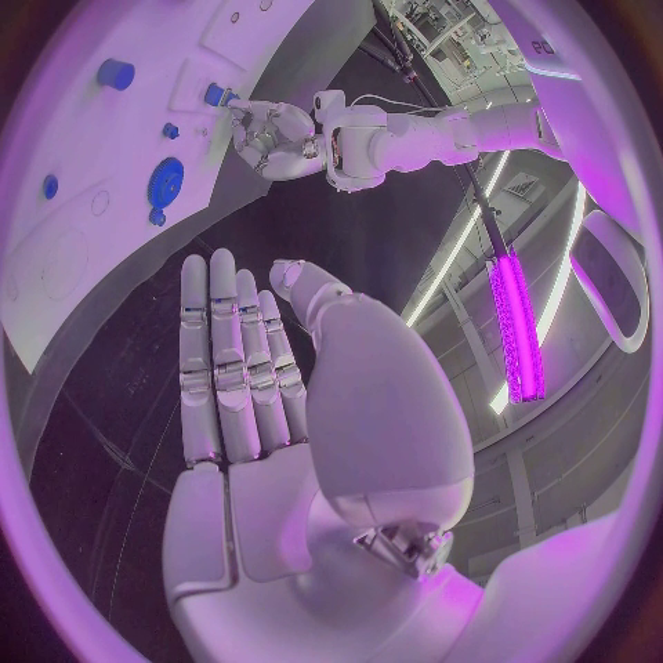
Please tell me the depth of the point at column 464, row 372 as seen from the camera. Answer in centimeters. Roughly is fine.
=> Around 190 centimeters.
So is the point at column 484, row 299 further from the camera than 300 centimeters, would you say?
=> No.
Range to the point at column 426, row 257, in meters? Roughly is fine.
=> Around 1.09 meters.
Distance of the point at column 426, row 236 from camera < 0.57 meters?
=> No.
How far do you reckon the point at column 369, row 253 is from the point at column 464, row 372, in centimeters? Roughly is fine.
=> Around 187 centimeters.
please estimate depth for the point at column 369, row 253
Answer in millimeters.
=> Around 1037 millimeters.
